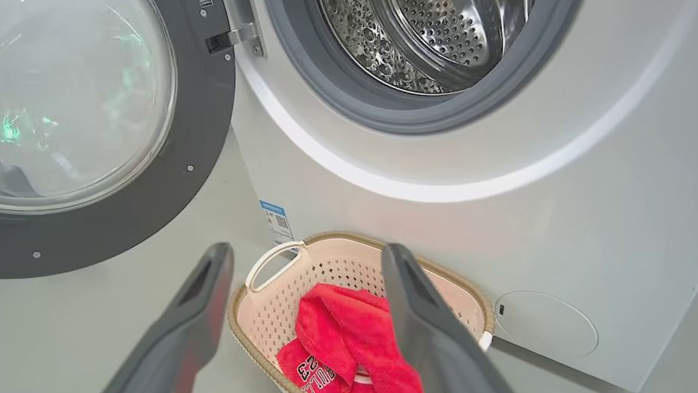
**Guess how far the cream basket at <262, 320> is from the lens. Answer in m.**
0.52 m

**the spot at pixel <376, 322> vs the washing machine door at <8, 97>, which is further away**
the spot at pixel <376, 322>

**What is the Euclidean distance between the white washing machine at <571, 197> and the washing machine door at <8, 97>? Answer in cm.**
50 cm

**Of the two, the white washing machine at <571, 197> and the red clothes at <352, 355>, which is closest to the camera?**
the white washing machine

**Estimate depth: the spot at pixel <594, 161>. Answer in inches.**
13 in

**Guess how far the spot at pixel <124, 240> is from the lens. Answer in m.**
0.43 m

